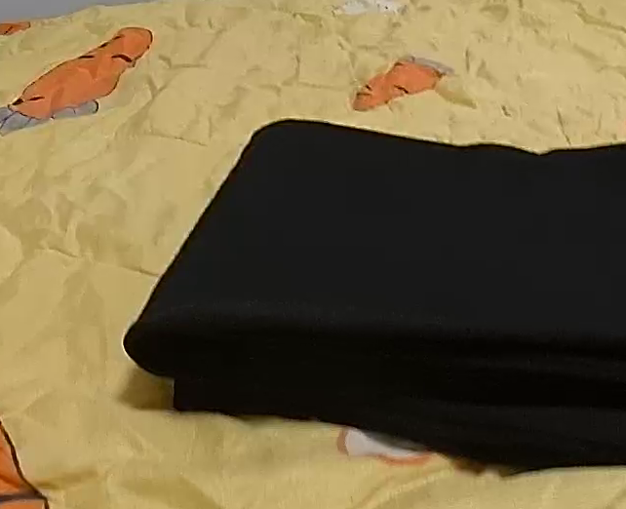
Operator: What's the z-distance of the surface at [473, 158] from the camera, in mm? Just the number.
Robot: 320
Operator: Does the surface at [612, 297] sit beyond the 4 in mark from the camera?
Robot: yep
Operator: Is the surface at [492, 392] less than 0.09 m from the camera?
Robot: nope
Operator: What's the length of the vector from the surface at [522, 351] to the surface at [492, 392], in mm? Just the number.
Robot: 15
